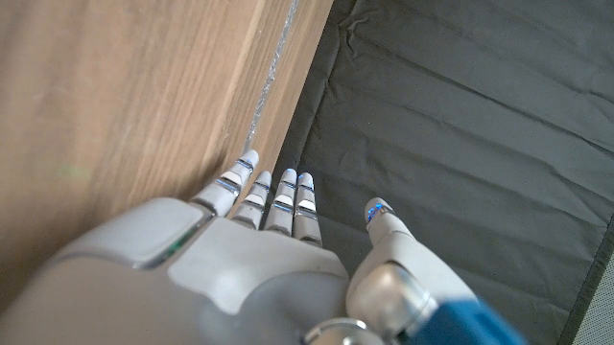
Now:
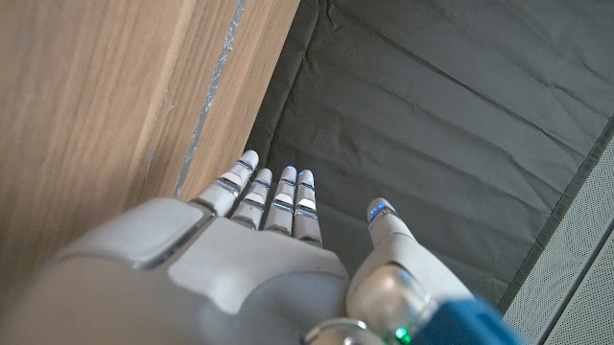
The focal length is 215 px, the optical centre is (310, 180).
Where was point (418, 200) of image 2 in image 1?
[455, 219]
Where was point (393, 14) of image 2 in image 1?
[412, 38]
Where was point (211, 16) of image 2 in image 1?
[263, 48]
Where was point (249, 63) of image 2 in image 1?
[283, 92]
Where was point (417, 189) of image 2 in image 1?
[453, 207]
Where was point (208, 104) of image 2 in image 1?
[252, 132]
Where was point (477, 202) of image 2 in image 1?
[520, 219]
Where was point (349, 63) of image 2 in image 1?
[372, 86]
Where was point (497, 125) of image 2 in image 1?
[531, 136]
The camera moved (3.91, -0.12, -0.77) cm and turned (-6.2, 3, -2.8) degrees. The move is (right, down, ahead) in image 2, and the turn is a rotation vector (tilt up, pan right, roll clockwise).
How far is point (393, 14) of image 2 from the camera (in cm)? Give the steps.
In image 1: (412, 38)
Lens distortion: small, but non-square pixels can throw off triangulation
Depth by eye ≈ 47.8 cm
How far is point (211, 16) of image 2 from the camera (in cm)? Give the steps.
In image 1: (263, 48)
Lens distortion: small, but non-square pixels can throw off triangulation
Depth by eye ≈ 18.7 cm
